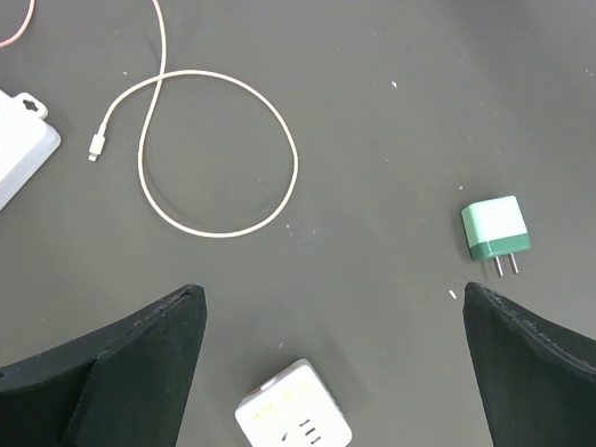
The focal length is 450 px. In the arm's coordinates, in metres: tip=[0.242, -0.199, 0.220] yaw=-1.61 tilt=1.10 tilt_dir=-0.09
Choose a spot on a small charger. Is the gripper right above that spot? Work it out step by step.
Small charger: at (295, 425)
Going straight down, the gripper lands at: (313, 321)
Error right in the picture: about -0.013 m
Error up in the picture: about -0.068 m
Picture right, in the arm's axes = (cos(yaw), sin(yaw)) = (cos(-1.61), sin(-1.61)) = (-0.039, -0.999)
Picture up, in the arm's axes = (-sin(yaw), cos(yaw)) = (0.999, -0.039)
Move = error right * picture right + error up * picture up = -0.013 * (-0.039, -0.999) + (-0.068) * (0.999, -0.039) = (-0.067, 0.016) m
Target = tip + move = (0.242, -0.199) + (-0.067, 0.016) = (0.175, -0.183) m
Length of the move = sqrt((-0.067)^2 + 0.016^2) = 0.069 m
Lined up (within 0.02 m)? 0.069 >= 0.02, so no
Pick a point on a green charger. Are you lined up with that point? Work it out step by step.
Green charger: at (496, 228)
Going straight down, the gripper lands at: (313, 321)
Error right in the picture: about 0.139 m
Error up in the picture: about 0.070 m
Picture right, in the arm's axes = (cos(yaw), sin(yaw)) = (cos(-1.61), sin(-1.61)) = (-0.039, -0.999)
Picture up, in the arm's axes = (-sin(yaw), cos(yaw)) = (0.999, -0.039)
Move = error right * picture right + error up * picture up = 0.139 * (-0.039, -0.999) + 0.070 * (0.999, -0.039) = (0.065, -0.142) m
Target = tip + move = (0.242, -0.199) + (0.065, -0.142) = (0.307, -0.341) m
Length of the move = sqrt(0.065^2 + (-0.142)^2) = 0.156 m
Lined up (within 0.02 m)? 0.156 >= 0.02, so no
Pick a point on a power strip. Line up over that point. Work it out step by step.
Power strip: at (6, 138)
Going straight down, the gripper lands at: (313, 321)
Error right in the picture: about -0.230 m
Error up in the picture: about 0.130 m
Picture right, in the arm's axes = (cos(yaw), sin(yaw)) = (cos(-1.61), sin(-1.61)) = (-0.039, -0.999)
Picture up, in the arm's axes = (-sin(yaw), cos(yaw)) = (0.999, -0.039)
Move = error right * picture right + error up * picture up = -0.230 * (-0.039, -0.999) + 0.130 * (0.999, -0.039) = (0.139, 0.225) m
Target = tip + move = (0.242, -0.199) + (0.139, 0.225) = (0.381, 0.026) m
Length of the move = sqrt(0.139^2 + 0.225^2) = 0.264 m
Lined up to begin with (within 0.02 m)? 0.264 >= 0.02, so no
